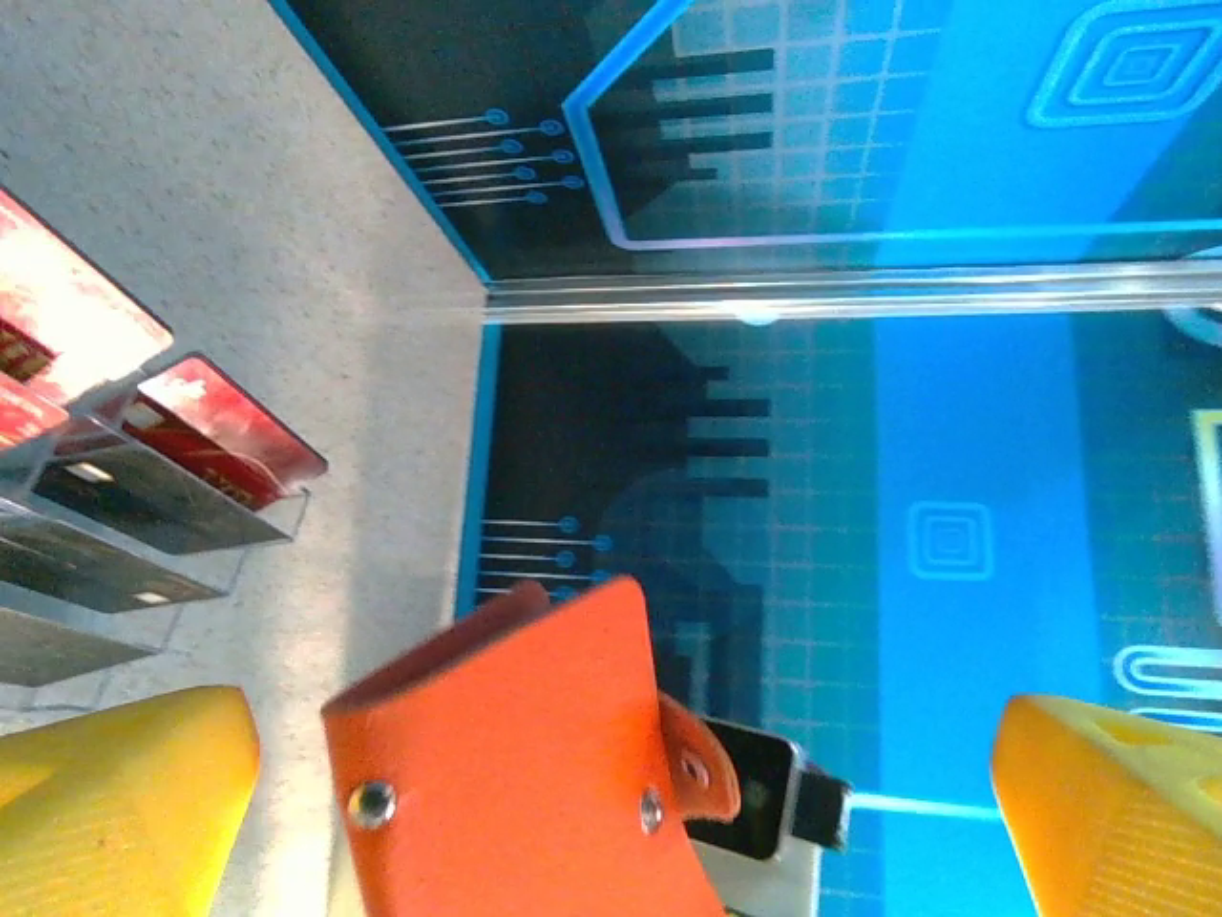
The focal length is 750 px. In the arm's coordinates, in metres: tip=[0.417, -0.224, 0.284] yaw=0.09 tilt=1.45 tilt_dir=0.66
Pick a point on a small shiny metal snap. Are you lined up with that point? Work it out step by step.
Small shiny metal snap: at (371, 803)
Where the gripper would land if lowered vertically: left of the picture
Offset right in the picture ≈ 0.009 m
Offset up in the picture ≈ -0.014 m
Picture right, in the arm's axes = (cos(yaw), sin(yaw)) = (cos(0.09), sin(0.09)) = (0.996, 0.090)
Picture up, in the arm's axes = (-sin(yaw), cos(yaw)) = (-0.090, 0.996)
Move = offset right × picture right + offset up × picture up = 0.009 × (0.996, 0.090) + (-0.014) × (-0.090, 0.996) = (0.010, -0.013) m
Goal = tip + move = (0.417, -0.224) + (0.010, -0.013) = (0.427, -0.237) m
Length of the move = √(0.010² + (-0.013)²) = 0.016 m
Lined up (within 0.02 m)? 0.016 < 0.02, so yes
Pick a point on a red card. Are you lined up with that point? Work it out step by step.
Red card: at (188, 411)
Where the gripper would land if lowered vertically: left of the picture
Offset right in the picture ≈ 0.125 m
Offset up in the picture ≈ 0.064 m
Picture right, in the arm's axes = (cos(yaw), sin(yaw)) = (cos(0.09), sin(0.09)) = (0.996, 0.090)
Picture up, in the arm's axes = (-sin(yaw), cos(yaw)) = (-0.090, 0.996)
Move = offset right × picture right + offset up × picture up = 0.125 × (0.996, 0.090) + 0.064 × (-0.090, 0.996) = (0.119, 0.075) m
Goal = tip + move = (0.417, -0.224) + (0.119, 0.075) = (0.536, -0.149) m
Length of the move = √(0.119² + 0.075²) = 0.141 m
Lined up (within 0.02 m)? 0.141 ≥ 0.02, so no
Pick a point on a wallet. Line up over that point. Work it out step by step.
Wallet: at (520, 774)
Where the gripper would land if lowered vertically: left of the picture
Offset right in the picture ≈ 0.035 m
Offset up in the picture ≈ -0.017 m
Picture right, in the arm's axes = (cos(yaw), sin(yaw)) = (cos(0.09), sin(0.09)) = (0.996, 0.090)
Picture up, in the arm's axes = (-sin(yaw), cos(yaw)) = (-0.090, 0.996)
Move = offset right × picture right + offset up × picture up = 0.035 × (0.996, 0.090) + (-0.017) × (-0.090, 0.996) = (0.036, -0.014) m
Goal = tip + move = (0.417, -0.224) + (0.036, -0.014) = (0.453, -0.238) m
Length of the move = √(0.036² + (-0.014)²) = 0.039 m
Lined up before moving (within 0.02 m)? 0.039 ≥ 0.02, so no
